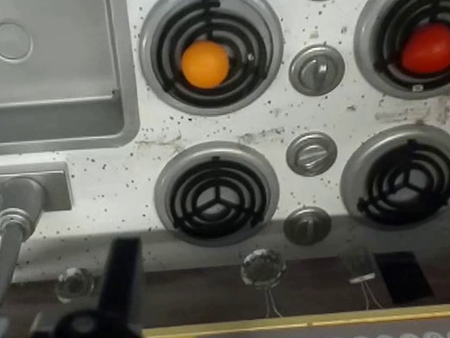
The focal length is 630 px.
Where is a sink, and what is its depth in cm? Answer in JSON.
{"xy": [29, 83], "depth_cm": 67.3}
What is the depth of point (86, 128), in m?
0.64
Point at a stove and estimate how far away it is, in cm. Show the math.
Location: (219, 196)
Edges: (154, 193), (279, 193)
Size in pixels = 279 - 154 = 125 px
Actual size ≈ 13.1 cm
Distance from the camera = focal length × actual size / size in pixels = 630 × 13.1 / 125 = 66.0 cm
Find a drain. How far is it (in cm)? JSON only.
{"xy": [12, 42], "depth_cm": 64.7}
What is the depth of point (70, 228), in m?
0.69
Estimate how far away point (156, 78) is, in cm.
58.7
